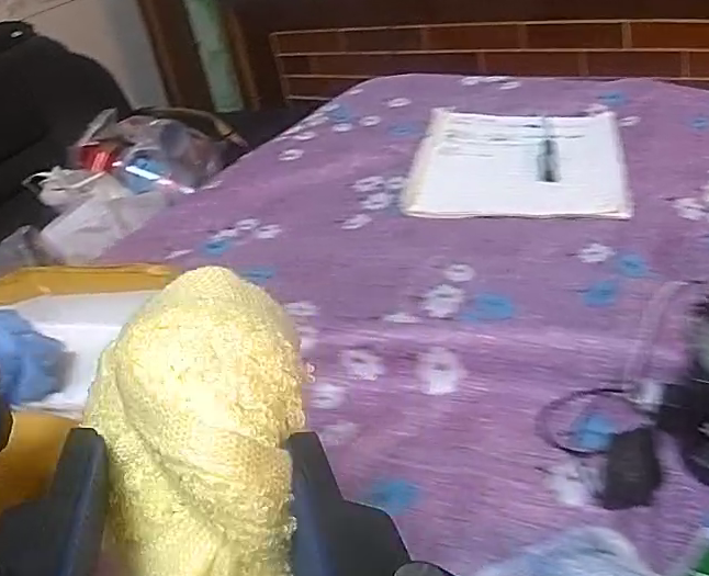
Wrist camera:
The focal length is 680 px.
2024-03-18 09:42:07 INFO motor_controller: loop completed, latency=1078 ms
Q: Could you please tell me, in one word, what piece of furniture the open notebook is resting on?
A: Bed
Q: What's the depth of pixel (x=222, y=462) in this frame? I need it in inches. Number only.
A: 4
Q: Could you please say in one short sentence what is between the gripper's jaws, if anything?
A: The gripper has a bunched yellow cloth between its jaws.
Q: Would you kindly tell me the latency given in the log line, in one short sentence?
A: The logged latency is 1078 ms.
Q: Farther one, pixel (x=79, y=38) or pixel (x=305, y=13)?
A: pixel (x=79, y=38)
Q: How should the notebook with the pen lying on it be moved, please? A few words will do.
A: Keep it level, supported underneath
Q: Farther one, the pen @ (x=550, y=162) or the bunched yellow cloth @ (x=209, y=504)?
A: pen
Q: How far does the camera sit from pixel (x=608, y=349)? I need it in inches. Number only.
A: 13
